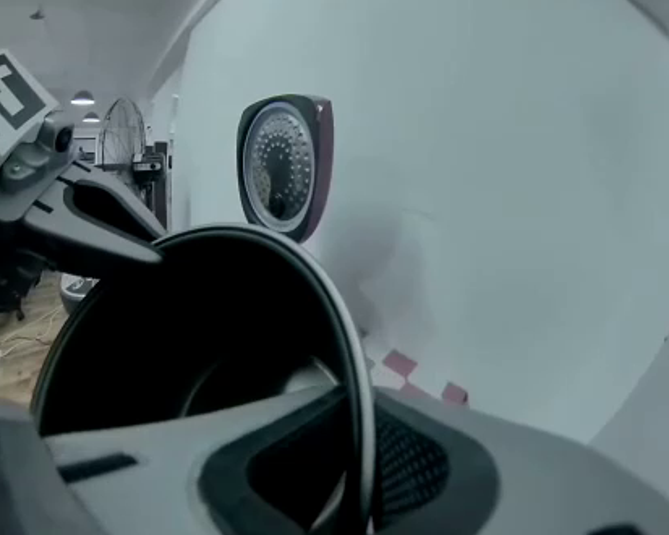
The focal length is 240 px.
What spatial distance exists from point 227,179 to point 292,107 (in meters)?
0.76

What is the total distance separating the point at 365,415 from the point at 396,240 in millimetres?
429

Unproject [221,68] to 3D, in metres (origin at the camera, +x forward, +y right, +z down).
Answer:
(0.964, -0.580, -0.973)

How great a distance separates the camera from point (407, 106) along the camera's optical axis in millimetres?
416

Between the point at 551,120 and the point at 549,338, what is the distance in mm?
351

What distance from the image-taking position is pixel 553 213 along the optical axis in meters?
0.28

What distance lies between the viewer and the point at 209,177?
3.728 feet

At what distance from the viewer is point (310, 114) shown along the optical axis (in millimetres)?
324

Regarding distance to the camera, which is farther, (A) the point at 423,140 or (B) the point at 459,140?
(A) the point at 423,140

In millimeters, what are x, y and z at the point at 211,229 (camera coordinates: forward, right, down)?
(156, -83, -25)

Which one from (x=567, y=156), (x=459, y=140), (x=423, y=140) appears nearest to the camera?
(x=567, y=156)

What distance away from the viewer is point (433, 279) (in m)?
0.45

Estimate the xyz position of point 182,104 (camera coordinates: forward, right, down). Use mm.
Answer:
(1444, -1125, -1169)

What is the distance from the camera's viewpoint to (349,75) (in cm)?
49.3

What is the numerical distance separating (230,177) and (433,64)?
866 millimetres

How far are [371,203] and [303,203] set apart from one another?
176 millimetres

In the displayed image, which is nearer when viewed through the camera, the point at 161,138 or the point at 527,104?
the point at 527,104

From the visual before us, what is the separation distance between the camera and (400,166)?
0.45 m

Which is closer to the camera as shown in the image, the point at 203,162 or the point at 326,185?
the point at 326,185

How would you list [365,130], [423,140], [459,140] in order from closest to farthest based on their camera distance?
[459,140]
[423,140]
[365,130]

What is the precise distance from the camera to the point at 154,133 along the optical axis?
2.76 meters

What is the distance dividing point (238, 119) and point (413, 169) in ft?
2.63

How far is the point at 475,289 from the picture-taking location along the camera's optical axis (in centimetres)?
39.0
